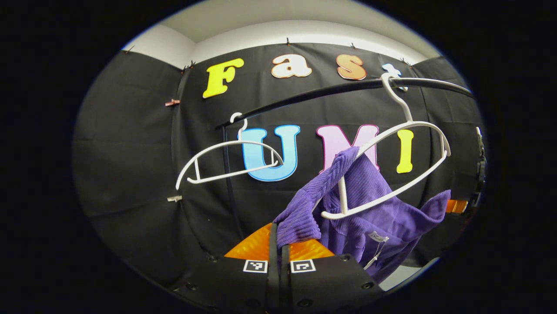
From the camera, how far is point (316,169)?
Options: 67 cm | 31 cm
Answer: 67 cm
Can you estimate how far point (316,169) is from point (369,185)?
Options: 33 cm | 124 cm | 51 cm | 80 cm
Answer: 51 cm
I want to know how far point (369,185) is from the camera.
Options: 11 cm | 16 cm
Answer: 16 cm
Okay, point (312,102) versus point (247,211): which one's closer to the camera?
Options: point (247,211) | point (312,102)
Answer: point (312,102)
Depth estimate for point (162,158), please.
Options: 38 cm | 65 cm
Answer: 65 cm
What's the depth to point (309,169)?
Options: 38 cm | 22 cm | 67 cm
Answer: 67 cm
